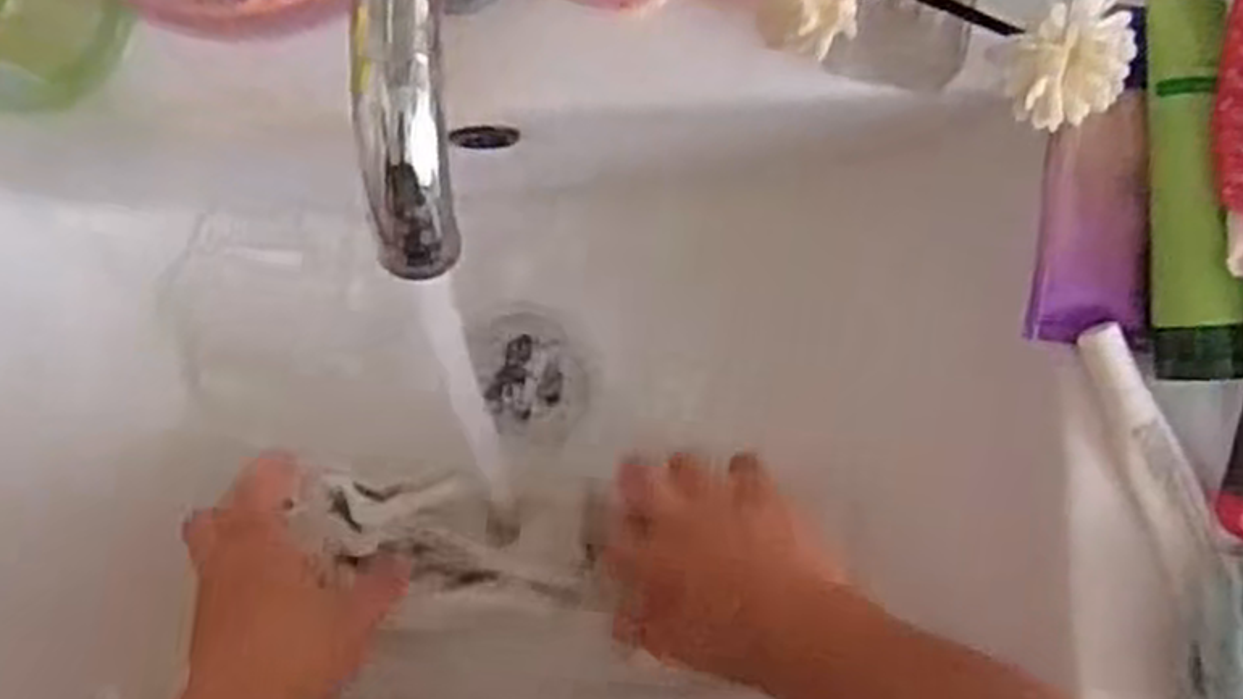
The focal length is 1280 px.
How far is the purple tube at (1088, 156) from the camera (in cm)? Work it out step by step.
Endpoints: (1141, 10), (1129, 342)
True size ≈ 13.3 cm
Size in the image = sqrt((1141 - 1129)^2 + (342 - 10)^2) = 332 px
Depth = focal length * true size / size in the image = 1280 * 13.3 / 332 = 51.3 cm
